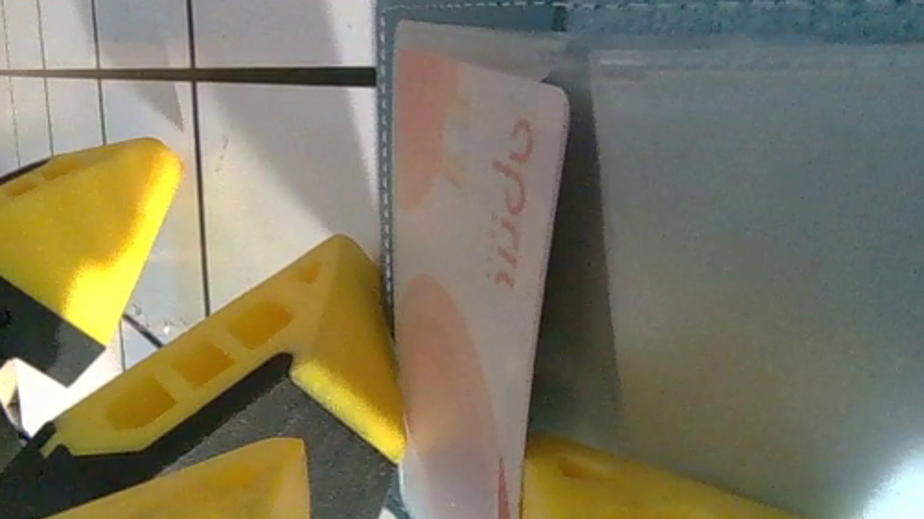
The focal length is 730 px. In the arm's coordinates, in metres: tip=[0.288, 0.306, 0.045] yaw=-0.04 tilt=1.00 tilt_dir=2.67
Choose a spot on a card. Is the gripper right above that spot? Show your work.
Card: at (470, 289)
Going straight down, the gripper lands at: (458, 453)
Offset right in the picture: about 0.005 m
Offset up in the picture: about 0.024 m
Picture right, in the arm's axes = (cos(yaw), sin(yaw)) = (cos(-0.04), sin(-0.04)) = (0.999, -0.040)
Picture up, in the arm's axes = (-sin(yaw), cos(yaw)) = (0.040, 0.999)
Move = offset right * picture right + offset up * picture up = 0.005 * (0.999, -0.040) + 0.024 * (0.040, 0.999) = (0.006, 0.024) m
Target = tip + move = (0.288, 0.306) + (0.006, 0.024) = (0.294, 0.330) m
Length of the move = sqrt(0.006^2 + 0.024^2) = 0.025 m
Lined up (within 0.02 m)? 0.025 >= 0.02, so no
